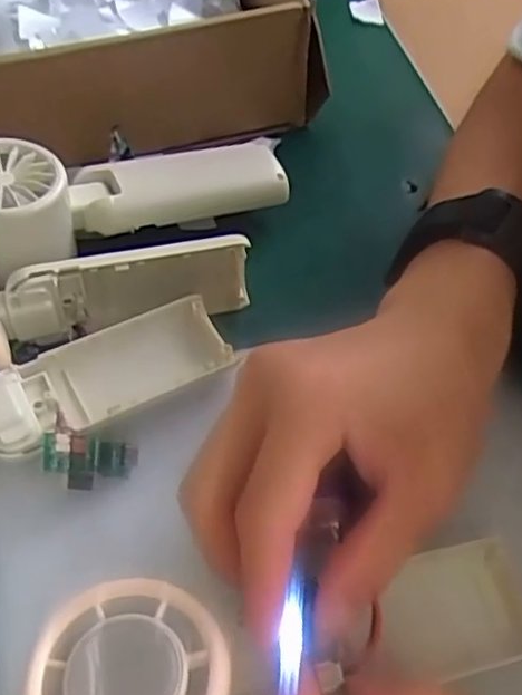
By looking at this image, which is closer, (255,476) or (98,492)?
(255,476)

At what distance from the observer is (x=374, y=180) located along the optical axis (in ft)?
1.33

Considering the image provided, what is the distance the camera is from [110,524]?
0.28 m

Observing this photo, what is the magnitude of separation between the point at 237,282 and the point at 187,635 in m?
0.18

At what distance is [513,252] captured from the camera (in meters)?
0.28

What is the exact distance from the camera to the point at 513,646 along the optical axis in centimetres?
24.1

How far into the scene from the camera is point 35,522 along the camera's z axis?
0.28 m

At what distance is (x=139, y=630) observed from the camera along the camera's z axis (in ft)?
0.65

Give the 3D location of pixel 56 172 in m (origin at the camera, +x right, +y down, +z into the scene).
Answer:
(-0.092, -0.079, 0.331)

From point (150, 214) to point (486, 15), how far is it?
547 mm

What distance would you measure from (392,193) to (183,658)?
0.29 metres

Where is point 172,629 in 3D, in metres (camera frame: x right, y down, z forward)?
(-0.025, 0.081, 0.199)

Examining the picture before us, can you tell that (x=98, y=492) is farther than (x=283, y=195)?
No

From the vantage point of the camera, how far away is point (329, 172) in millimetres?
402

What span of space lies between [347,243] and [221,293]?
8.3 cm

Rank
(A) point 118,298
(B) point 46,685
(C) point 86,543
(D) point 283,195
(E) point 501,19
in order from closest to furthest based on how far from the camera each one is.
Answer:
(B) point 46,685
(C) point 86,543
(A) point 118,298
(D) point 283,195
(E) point 501,19

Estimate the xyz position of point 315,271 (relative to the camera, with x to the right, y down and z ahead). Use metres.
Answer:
(0.029, -0.039, 0.374)

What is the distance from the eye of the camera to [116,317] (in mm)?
339

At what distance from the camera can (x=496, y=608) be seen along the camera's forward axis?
25.0 cm

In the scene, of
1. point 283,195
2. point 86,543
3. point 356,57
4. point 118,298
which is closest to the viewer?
point 86,543

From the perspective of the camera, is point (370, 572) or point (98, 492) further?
point (98, 492)

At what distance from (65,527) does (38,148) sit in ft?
0.57

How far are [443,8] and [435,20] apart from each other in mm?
14
